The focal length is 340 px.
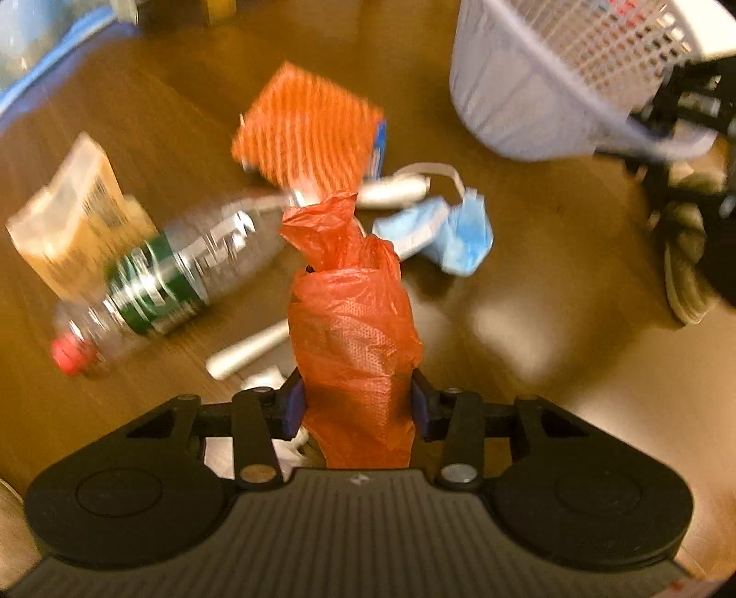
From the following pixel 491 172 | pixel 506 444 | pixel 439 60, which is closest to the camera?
pixel 506 444

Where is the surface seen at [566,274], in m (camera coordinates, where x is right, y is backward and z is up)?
(0.195, -0.286, 0.019)

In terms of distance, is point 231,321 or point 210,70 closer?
point 231,321

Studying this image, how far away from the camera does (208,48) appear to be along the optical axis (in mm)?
334

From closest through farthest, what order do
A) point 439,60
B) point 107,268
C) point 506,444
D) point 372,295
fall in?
point 372,295 → point 107,268 → point 506,444 → point 439,60

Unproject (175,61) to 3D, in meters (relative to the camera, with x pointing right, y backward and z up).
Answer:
(-0.247, -0.324, 0.309)

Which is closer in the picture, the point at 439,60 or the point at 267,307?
the point at 267,307

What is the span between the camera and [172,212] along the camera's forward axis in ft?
0.85

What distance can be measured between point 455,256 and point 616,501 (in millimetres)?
198

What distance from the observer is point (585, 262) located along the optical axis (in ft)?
0.97

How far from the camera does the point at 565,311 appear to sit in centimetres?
27.5

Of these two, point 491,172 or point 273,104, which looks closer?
point 273,104

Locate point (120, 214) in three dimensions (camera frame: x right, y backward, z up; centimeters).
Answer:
(-16.7, -18.8, 5.5)

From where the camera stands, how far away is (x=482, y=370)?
24.9 cm

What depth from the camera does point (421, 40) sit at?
0.37m

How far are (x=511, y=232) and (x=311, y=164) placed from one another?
18.8cm

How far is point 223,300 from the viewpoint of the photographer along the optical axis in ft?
0.80

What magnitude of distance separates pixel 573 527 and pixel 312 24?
1.773 ft

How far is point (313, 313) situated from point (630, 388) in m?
0.33

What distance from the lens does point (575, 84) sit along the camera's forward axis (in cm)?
12.3

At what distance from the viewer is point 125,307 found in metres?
0.18

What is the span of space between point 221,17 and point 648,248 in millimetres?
678

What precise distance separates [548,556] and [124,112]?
47.8cm
